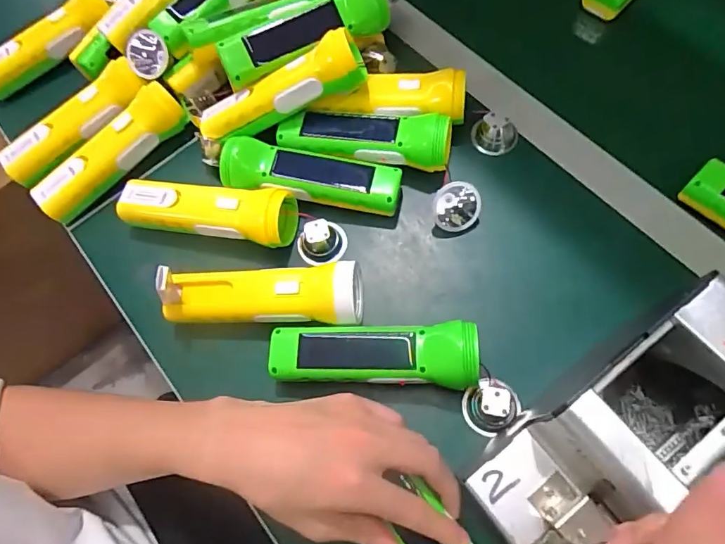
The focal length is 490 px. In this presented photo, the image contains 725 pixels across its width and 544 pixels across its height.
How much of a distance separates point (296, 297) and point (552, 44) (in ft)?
1.433

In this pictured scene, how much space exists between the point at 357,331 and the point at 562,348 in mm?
164

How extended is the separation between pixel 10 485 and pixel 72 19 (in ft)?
1.576

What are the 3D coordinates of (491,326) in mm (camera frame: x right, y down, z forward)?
(109, 46, 413)

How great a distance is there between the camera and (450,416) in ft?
1.281

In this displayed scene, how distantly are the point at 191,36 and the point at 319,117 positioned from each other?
144mm

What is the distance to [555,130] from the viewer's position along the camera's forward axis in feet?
1.606

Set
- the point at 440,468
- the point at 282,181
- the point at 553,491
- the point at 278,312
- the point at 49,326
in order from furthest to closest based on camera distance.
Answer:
the point at 49,326 > the point at 282,181 > the point at 278,312 > the point at 440,468 > the point at 553,491

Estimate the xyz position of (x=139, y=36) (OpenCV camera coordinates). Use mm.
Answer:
(-218, -230, 473)

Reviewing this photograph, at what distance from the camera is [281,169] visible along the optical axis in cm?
44.7

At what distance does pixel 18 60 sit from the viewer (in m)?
0.547

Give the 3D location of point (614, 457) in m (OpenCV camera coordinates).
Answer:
(0.126, 0.093, 0.246)

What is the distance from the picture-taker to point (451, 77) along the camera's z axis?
44.9cm

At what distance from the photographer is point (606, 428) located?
0.810 feet

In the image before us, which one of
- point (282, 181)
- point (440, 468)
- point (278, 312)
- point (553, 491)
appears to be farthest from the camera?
point (282, 181)

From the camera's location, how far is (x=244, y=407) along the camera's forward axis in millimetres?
350

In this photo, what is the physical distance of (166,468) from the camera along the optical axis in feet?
1.133

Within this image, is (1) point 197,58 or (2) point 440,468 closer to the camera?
(2) point 440,468

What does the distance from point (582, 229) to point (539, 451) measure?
0.205 metres

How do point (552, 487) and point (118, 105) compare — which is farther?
point (118, 105)

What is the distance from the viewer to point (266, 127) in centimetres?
46.7

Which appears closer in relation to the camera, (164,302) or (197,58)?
(164,302)

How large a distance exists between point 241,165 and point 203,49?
12.6 centimetres
